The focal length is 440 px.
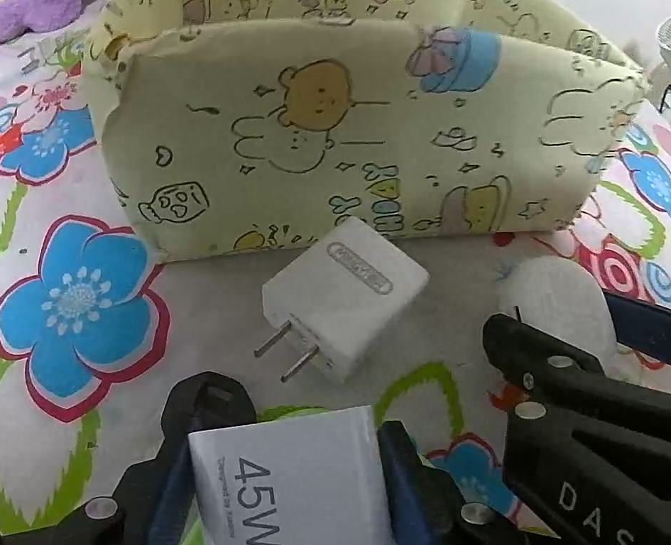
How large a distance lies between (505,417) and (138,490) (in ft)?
0.435

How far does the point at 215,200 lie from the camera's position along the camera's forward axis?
0.470ft

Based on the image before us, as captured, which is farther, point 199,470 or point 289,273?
point 289,273

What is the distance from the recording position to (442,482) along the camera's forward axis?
81 millimetres

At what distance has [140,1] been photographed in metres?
0.136

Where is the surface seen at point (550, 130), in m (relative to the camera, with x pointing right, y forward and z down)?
(0.079, 0.140, -0.053)

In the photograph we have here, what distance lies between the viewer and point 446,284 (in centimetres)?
18.3

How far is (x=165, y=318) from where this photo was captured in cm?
15.9

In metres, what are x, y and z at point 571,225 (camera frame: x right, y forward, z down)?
(0.132, 0.217, -0.029)

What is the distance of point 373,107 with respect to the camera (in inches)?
4.77

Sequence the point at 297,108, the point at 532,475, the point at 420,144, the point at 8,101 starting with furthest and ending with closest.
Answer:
the point at 8,101, the point at 420,144, the point at 297,108, the point at 532,475

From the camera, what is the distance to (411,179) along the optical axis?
0.153 m

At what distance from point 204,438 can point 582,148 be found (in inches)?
6.69

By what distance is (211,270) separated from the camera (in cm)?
17.3

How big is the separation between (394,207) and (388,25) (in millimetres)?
76

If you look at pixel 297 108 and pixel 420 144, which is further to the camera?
pixel 420 144

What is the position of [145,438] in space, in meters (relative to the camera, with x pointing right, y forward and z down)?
(-0.065, 0.133, 0.057)

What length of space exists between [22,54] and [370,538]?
0.444 m

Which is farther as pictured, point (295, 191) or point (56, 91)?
point (56, 91)

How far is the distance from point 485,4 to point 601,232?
0.487ft

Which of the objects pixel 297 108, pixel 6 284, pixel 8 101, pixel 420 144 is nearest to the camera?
pixel 297 108

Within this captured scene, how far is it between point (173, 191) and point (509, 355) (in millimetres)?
121

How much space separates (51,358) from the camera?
0.470 feet
